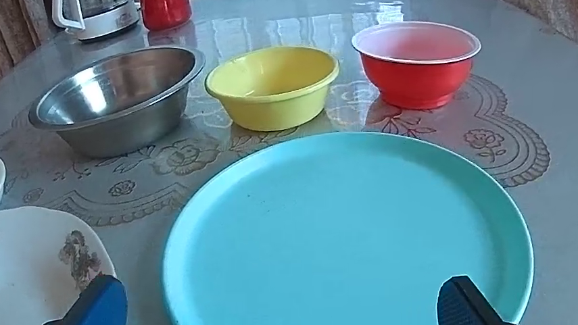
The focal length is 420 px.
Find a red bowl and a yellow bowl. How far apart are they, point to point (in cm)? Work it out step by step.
Red bowl: pixel (416, 63), depth ≈ 30.4 cm
Yellow bowl: pixel (269, 73), depth ≈ 40.1 cm
Difference in the image plane ≈ 11.6 cm
Depth difference = 40.1 − 30.4 = 9.7 cm
Straight-line distance = √(difference in the image plane² + depth difference²) = √(11.6² + 9.7²) = 15.1 cm
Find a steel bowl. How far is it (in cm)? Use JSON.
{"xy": [141, 109], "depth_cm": 30.4}
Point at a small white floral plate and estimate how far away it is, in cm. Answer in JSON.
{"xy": [10, 271], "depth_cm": 21.7}
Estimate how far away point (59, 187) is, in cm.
32.0
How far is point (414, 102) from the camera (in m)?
0.342
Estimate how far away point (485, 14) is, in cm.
57.5
